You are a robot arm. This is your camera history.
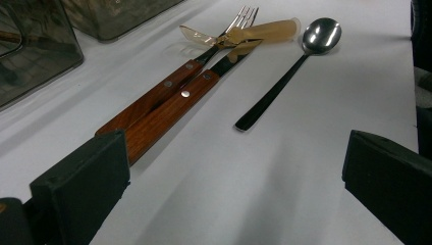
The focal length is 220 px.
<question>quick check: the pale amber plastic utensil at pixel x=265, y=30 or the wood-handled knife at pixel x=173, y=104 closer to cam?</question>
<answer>the wood-handled knife</answer>
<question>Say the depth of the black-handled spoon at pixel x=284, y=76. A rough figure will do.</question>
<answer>202 mm</answer>
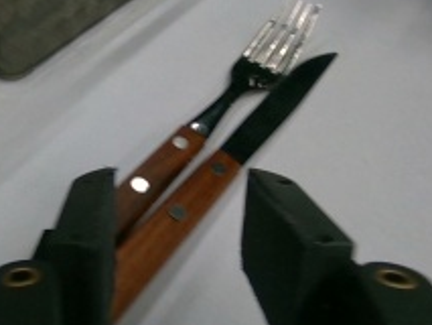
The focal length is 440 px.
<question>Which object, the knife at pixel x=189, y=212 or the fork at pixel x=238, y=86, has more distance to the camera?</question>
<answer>the fork</answer>
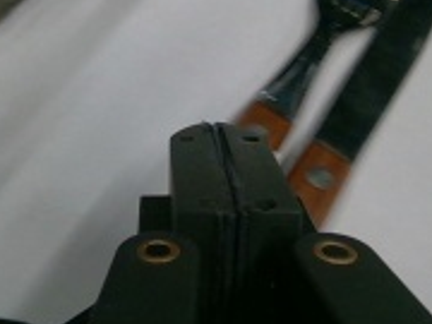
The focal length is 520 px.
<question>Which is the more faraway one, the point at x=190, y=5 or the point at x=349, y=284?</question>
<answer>the point at x=190, y=5</answer>
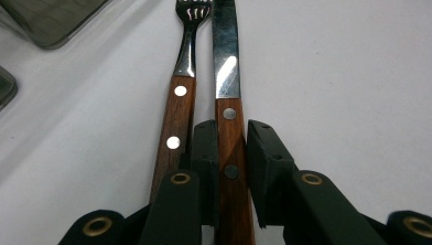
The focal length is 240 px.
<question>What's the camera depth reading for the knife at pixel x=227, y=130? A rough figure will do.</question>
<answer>99 mm</answer>
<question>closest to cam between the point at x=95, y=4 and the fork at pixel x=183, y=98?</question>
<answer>the fork at pixel x=183, y=98</answer>
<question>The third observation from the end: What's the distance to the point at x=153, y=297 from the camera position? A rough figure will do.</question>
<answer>144 mm</answer>
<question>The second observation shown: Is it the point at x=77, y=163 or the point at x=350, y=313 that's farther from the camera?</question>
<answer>the point at x=77, y=163</answer>
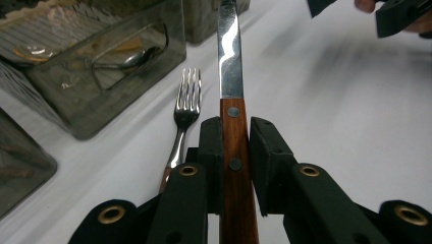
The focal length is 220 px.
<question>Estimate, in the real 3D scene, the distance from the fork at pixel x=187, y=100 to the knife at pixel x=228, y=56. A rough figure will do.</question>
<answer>106 mm</answer>
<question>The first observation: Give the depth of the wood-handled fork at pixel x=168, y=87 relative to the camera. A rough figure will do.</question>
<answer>163 mm</answer>
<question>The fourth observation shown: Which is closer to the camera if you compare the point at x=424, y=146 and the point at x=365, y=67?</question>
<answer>the point at x=424, y=146</answer>
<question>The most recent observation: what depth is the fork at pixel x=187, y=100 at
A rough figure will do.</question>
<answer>222 mm</answer>
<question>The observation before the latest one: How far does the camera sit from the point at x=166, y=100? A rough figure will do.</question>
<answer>126 mm</answer>
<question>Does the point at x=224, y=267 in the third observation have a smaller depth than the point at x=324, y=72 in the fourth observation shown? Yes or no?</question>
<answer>yes</answer>
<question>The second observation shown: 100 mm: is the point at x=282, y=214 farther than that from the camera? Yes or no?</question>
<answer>no</answer>
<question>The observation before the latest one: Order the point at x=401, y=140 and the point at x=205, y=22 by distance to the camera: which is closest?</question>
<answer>the point at x=401, y=140</answer>
